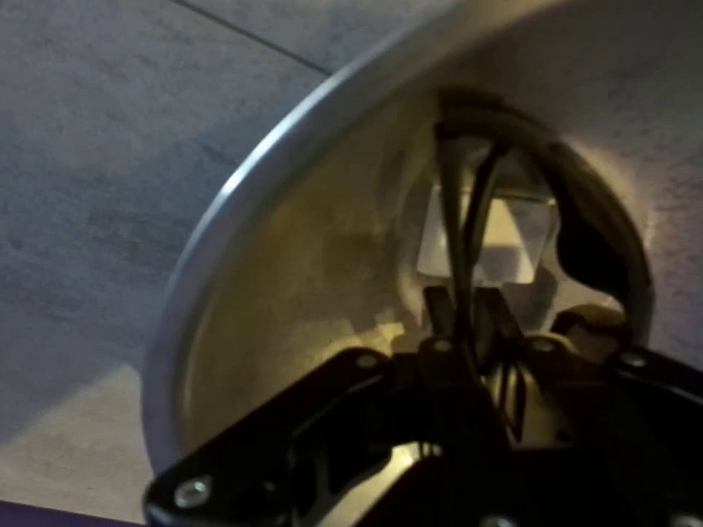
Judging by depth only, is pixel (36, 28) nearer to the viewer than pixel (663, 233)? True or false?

true

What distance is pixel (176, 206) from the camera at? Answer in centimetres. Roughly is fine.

16

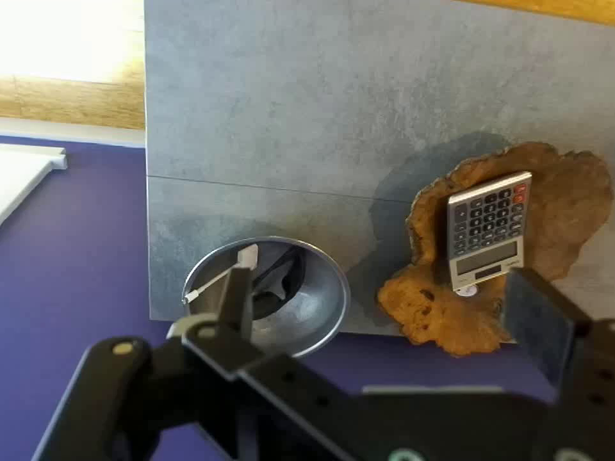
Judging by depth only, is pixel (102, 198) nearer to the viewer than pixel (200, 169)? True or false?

false

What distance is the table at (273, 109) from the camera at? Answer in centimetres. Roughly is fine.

50

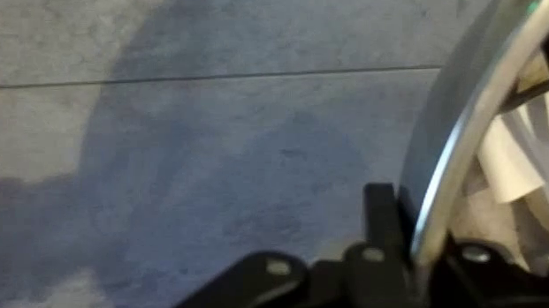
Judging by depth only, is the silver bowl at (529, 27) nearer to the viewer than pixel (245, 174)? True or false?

true

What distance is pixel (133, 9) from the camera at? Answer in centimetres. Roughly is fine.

22

